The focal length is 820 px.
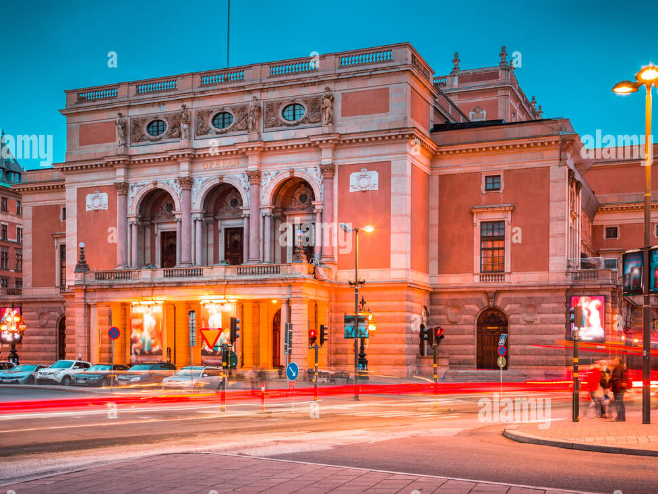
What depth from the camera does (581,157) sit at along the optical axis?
202ft

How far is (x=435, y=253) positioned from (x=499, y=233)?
470 centimetres

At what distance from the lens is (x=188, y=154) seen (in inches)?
2331

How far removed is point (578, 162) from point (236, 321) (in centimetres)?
3599

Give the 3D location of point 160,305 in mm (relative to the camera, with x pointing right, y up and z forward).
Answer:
(-11339, -3930, 54739)

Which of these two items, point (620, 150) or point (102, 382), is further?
point (620, 150)

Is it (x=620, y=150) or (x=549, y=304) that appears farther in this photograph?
(x=620, y=150)

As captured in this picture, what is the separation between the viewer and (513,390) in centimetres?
4593

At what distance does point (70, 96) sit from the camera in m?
64.9

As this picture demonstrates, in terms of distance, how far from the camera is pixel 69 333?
6312 cm

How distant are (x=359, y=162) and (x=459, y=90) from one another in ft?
92.4

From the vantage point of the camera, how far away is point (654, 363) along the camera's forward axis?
140 ft

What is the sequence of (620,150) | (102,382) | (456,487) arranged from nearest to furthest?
(456,487) → (102,382) → (620,150)

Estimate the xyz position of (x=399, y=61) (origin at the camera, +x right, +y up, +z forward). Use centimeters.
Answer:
(464, 1219, 5418)

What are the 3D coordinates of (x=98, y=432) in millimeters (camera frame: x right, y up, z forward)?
(-5991, -4800, 20963)

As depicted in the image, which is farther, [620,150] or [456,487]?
[620,150]

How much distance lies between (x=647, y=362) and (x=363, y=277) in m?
33.9

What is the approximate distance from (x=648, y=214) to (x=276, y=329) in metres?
36.8

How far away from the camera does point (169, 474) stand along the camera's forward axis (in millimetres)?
12510

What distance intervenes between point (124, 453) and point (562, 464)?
8417 millimetres

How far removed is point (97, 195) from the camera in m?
63.3

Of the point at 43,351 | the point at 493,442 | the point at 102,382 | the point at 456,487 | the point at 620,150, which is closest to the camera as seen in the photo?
the point at 456,487

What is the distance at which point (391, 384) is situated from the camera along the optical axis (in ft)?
158
